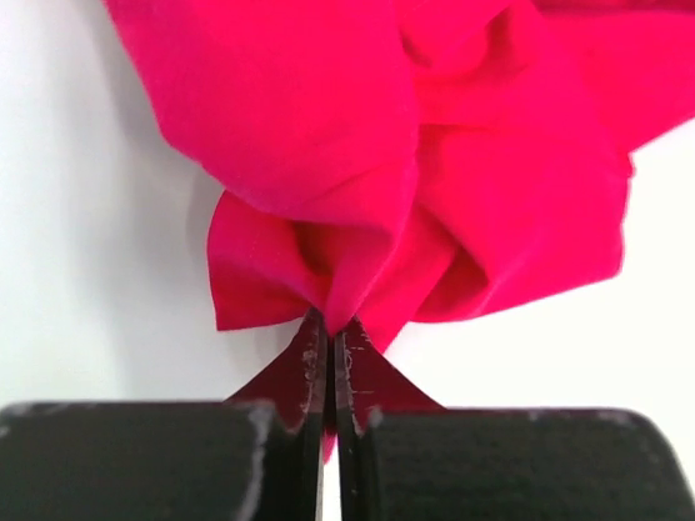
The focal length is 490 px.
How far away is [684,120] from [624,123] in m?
0.02

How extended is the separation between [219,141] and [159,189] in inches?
1.50

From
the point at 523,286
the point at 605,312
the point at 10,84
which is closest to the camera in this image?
the point at 10,84

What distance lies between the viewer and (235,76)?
0.12 m

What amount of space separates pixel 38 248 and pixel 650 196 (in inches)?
8.68

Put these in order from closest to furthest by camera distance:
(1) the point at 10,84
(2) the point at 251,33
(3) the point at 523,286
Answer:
(2) the point at 251,33 → (1) the point at 10,84 → (3) the point at 523,286

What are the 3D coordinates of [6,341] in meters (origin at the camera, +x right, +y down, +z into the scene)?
(-0.101, 0.024, 0.141)

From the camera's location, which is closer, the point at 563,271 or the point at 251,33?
the point at 251,33

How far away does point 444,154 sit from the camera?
0.471 ft

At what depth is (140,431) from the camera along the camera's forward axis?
0.03 m

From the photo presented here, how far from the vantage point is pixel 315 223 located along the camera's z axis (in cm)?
13.2

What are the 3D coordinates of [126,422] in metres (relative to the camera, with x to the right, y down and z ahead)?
(-0.015, 0.011, 0.033)

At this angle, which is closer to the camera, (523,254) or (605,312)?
(523,254)

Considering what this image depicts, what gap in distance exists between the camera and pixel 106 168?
143 millimetres

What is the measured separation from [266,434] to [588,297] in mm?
187

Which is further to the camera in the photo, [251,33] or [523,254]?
[523,254]

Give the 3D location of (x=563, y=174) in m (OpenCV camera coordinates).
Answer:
(0.069, -0.027, 0.156)

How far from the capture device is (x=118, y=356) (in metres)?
0.15

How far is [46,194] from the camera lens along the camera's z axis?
13.9 cm

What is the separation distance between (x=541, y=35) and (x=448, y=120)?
0.04 meters

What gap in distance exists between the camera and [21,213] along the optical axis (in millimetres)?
138

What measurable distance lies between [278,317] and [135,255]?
4.8cm

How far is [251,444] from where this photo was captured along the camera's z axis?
0.03 m
